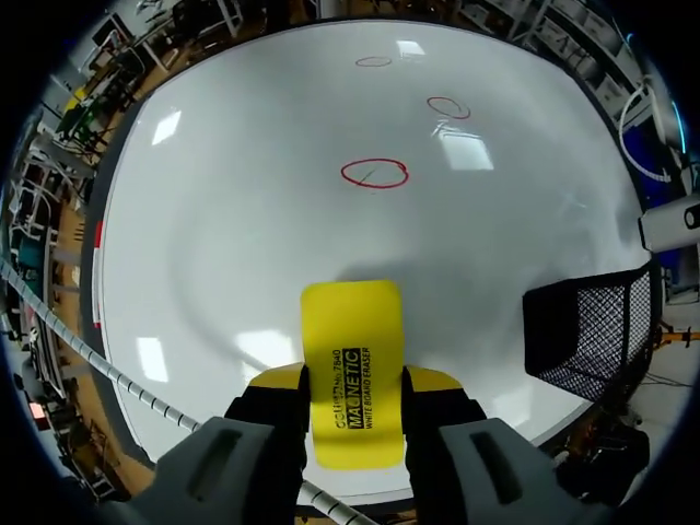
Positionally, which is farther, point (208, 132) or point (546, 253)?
point (208, 132)

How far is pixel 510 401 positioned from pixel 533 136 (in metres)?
0.262

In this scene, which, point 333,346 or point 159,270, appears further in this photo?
point 159,270

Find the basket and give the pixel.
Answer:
(585,329)

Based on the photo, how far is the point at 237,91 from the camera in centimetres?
17.6

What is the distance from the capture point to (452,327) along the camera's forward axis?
0.143 m

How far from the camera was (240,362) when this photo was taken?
5.60 inches

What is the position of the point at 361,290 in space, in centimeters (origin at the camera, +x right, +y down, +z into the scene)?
(0.3, 1.0, 10.4)

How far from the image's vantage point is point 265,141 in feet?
0.537

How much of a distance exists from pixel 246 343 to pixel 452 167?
0.662ft

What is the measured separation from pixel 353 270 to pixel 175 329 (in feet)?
0.520

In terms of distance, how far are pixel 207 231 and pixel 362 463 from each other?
0.621 feet

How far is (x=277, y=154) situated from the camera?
0.161 meters

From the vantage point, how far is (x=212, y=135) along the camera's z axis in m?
0.168

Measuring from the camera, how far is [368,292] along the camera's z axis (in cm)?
10.4

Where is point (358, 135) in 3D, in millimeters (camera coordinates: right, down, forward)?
(2, -105, 162)

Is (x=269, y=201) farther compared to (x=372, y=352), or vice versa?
(x=269, y=201)

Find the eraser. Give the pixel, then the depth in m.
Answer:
[350,373], 0.095 m

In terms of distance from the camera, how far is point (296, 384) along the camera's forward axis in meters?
0.081
